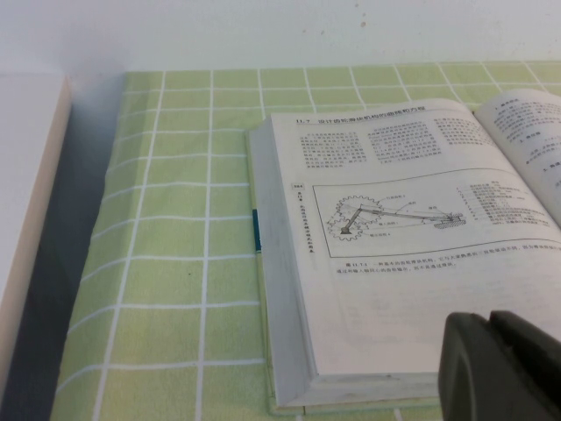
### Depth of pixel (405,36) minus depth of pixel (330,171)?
About 16.2cm

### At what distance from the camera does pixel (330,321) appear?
About 27.8cm

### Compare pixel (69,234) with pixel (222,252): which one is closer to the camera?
Pixel (222,252)

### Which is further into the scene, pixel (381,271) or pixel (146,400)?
Pixel (381,271)

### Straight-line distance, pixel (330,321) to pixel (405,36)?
About 38.0cm

